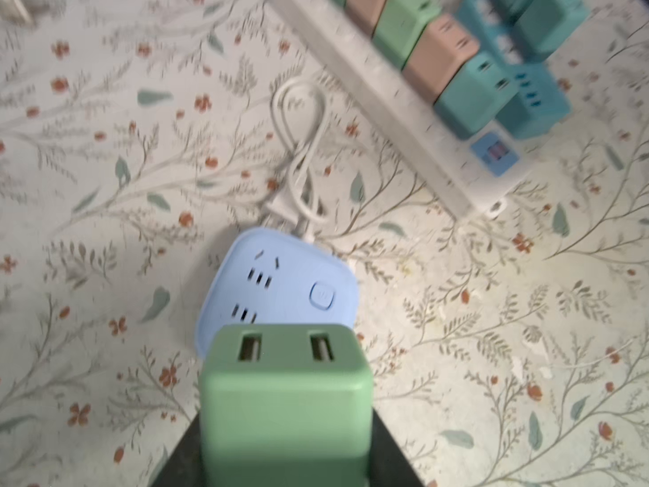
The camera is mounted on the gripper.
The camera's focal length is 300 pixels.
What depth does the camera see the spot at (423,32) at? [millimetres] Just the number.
252
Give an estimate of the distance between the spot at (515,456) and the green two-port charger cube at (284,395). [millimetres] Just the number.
249
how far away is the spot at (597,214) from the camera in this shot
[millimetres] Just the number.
326
